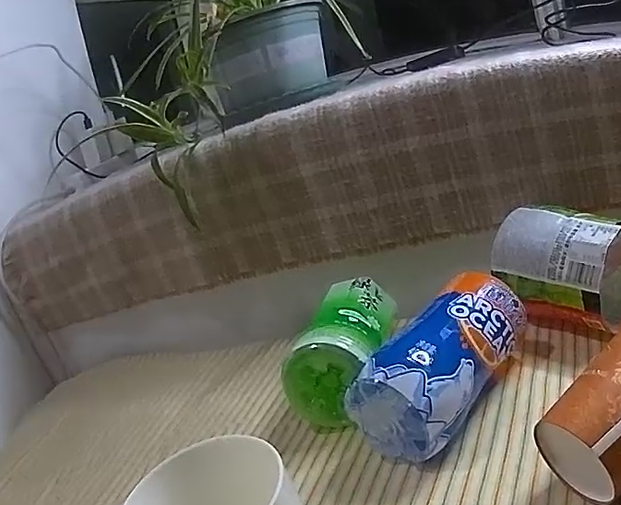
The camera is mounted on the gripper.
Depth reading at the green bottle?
35.3 centimeters.
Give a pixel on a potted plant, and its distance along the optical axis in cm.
[264, 47], 59.6 centimeters
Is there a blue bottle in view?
Yes.
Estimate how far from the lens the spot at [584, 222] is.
35.8 centimeters.
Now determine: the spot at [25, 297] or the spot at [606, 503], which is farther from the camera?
The spot at [25, 297].
